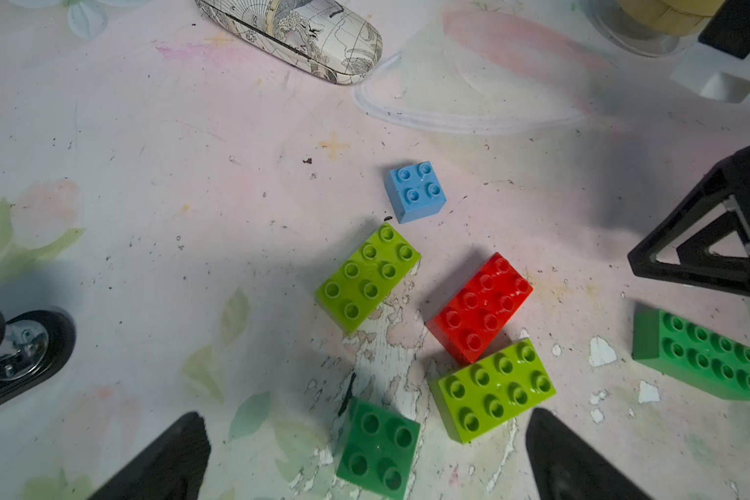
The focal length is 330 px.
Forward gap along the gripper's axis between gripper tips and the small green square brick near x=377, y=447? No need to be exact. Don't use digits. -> twenty-nine millimetres
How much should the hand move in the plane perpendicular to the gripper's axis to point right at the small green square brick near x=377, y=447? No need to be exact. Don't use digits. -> six millimetres to the right, sixty-three millimetres down
